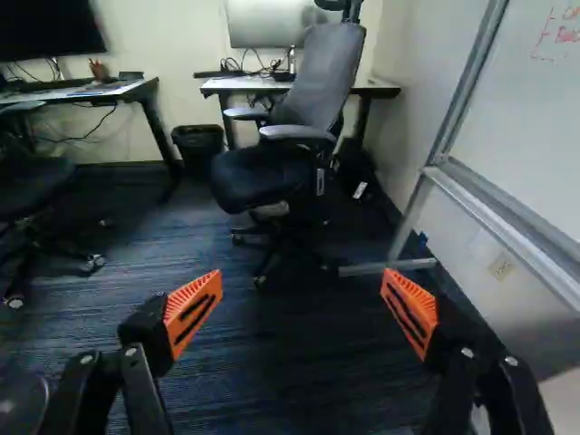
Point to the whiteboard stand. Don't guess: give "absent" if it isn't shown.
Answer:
(392, 261)
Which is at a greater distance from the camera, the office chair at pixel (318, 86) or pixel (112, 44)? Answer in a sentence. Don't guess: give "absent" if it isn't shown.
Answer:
That would be pixel (112, 44).
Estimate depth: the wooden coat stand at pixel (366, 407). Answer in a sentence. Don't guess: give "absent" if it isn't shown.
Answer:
absent
